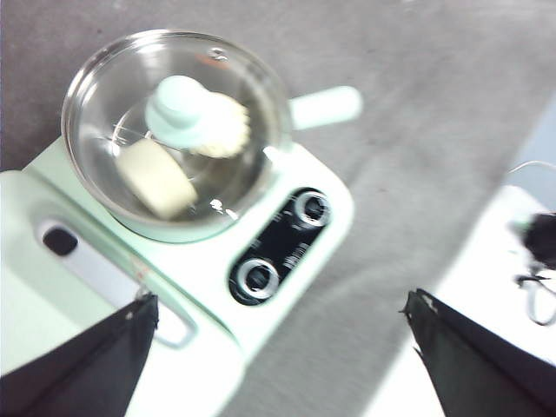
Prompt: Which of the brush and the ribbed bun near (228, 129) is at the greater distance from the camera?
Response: The ribbed bun

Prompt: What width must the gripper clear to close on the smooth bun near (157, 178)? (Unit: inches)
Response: 1.5 inches

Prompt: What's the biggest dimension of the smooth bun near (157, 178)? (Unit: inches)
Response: 2.5 inches

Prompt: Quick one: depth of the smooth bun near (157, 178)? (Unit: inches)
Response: 11.4 inches

